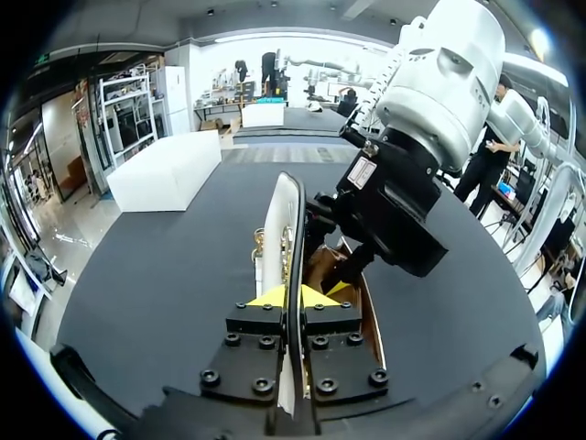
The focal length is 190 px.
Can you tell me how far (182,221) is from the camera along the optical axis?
46.3 centimetres

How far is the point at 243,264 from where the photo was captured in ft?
1.198

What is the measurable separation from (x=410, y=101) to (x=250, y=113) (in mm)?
1528

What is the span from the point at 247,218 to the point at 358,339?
0.439 meters

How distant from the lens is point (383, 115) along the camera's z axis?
0.136 meters

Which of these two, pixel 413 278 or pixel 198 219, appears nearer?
pixel 413 278

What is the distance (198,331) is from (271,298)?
0.819 ft

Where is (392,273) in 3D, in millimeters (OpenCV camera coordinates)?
(203, 112, 346)

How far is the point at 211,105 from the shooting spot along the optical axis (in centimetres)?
438.8

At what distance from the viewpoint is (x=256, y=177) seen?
0.656 meters

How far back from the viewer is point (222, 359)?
0.056 m

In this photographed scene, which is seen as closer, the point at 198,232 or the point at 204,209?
the point at 198,232

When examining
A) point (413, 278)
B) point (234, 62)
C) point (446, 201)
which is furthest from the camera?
point (234, 62)

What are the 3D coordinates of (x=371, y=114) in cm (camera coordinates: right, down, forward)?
(6.3, -8.3, 13.0)

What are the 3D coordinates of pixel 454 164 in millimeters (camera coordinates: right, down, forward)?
(133, -44, 113)

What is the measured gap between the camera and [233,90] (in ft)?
14.449

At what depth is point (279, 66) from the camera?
117.9 centimetres

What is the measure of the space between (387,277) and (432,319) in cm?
13.3

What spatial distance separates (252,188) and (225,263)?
0.980 feet

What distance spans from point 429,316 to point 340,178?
1.739 ft

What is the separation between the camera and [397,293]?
12.16 inches

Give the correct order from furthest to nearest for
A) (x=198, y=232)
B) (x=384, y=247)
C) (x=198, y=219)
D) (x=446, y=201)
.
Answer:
1. (x=446, y=201)
2. (x=198, y=219)
3. (x=198, y=232)
4. (x=384, y=247)

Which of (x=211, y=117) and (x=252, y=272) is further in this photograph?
(x=211, y=117)
